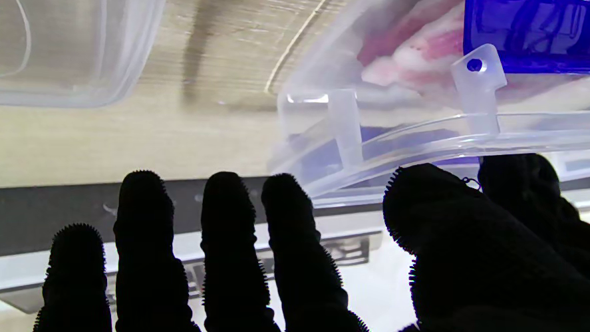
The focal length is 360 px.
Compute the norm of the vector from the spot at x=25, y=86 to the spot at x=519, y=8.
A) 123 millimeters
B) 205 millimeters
B
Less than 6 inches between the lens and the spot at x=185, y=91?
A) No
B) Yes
A
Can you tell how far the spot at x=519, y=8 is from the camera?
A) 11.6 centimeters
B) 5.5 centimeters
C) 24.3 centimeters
A
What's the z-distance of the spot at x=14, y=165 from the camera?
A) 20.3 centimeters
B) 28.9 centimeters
B
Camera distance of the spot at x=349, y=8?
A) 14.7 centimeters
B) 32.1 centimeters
A
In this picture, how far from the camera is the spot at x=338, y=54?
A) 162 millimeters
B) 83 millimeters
A
